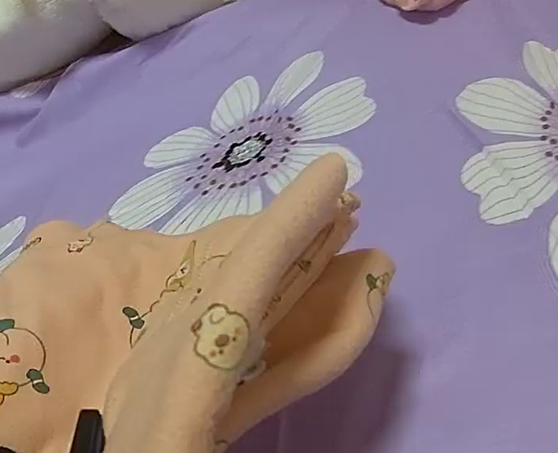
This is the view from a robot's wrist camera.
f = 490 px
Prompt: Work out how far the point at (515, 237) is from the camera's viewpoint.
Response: 25.2 centimeters.

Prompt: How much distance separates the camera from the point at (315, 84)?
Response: 44.5 centimeters.

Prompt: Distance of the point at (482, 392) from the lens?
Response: 19.3 centimeters.

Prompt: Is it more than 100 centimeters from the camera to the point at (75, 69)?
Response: Nope.

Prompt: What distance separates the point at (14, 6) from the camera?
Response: 47.2 centimeters.

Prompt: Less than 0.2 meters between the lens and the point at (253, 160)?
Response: Nope.

